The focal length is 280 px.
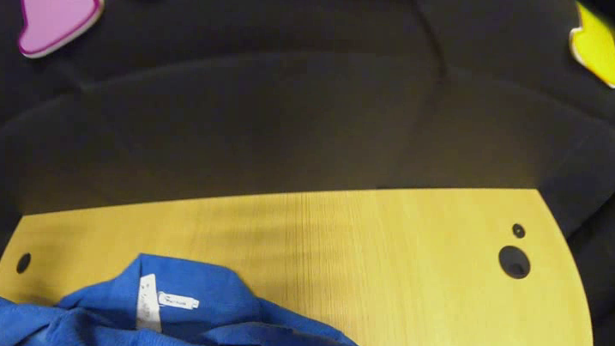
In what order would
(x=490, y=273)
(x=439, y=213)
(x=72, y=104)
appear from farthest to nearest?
(x=439, y=213)
(x=490, y=273)
(x=72, y=104)

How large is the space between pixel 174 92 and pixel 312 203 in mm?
238

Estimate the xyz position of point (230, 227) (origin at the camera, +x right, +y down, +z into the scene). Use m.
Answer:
(-0.102, 0.081, 0.347)

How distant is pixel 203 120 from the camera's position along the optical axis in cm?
27.0

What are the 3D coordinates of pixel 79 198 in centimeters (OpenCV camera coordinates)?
(-40.3, 2.5, 36.7)

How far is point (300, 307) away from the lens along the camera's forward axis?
25.3 cm

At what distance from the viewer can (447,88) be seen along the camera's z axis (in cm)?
23.3

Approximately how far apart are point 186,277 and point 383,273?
0.754 feet

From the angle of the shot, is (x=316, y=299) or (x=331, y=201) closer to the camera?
(x=316, y=299)

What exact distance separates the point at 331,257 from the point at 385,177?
0.468 feet

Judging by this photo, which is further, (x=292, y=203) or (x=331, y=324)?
(x=292, y=203)

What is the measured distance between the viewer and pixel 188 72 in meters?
0.217

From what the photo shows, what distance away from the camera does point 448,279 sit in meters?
0.267

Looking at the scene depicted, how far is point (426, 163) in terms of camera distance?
0.336 metres

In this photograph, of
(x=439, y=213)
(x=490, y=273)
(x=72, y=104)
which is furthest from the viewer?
(x=439, y=213)

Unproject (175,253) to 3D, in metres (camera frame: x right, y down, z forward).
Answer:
(-0.175, 0.115, 0.318)

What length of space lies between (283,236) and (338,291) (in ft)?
0.347

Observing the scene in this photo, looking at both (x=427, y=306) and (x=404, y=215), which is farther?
(x=404, y=215)

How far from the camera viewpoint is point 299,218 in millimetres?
355

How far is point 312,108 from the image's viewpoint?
10.45 inches

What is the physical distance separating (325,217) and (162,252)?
229mm

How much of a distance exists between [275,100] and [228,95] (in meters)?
0.044

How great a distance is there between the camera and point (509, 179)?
14.04 inches
